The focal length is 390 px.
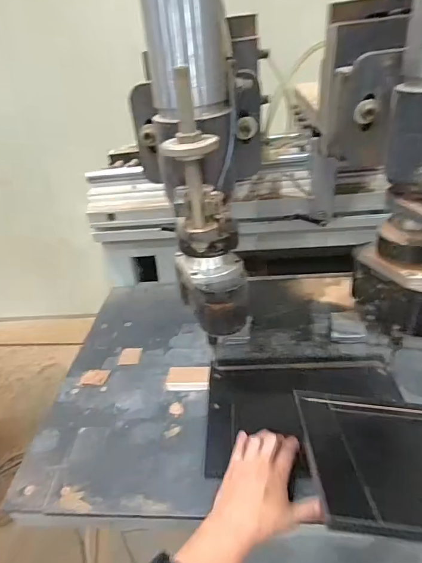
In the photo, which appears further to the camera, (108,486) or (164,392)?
(164,392)

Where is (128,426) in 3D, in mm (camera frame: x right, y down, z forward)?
(-127, 224, 575)

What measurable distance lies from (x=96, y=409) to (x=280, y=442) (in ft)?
0.971

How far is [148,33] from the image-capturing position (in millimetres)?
400

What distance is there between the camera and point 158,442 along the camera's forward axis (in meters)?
0.545

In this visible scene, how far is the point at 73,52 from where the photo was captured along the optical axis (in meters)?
1.646

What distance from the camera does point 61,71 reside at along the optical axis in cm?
171.5

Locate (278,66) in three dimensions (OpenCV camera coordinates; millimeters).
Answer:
(132, -422, 815)

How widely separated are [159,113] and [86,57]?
1595 mm

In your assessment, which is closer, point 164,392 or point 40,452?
point 40,452

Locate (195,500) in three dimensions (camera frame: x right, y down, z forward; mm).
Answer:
(-20, 277, 468)

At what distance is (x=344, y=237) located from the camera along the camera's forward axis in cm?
81.9

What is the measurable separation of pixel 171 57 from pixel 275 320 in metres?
0.495

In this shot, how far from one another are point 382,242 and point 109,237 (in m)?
0.551

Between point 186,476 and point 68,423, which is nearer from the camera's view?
point 186,476

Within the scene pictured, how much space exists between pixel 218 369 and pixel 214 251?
24.0cm

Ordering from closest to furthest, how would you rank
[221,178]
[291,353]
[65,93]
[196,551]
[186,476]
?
[196,551] → [221,178] → [186,476] → [291,353] → [65,93]

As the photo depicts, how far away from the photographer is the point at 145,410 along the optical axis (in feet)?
1.960

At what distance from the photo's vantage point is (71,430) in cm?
57.0

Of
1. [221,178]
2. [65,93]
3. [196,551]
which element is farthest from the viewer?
[65,93]

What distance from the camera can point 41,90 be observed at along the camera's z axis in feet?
5.644

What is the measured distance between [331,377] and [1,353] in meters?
1.762

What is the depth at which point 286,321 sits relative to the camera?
0.758 m
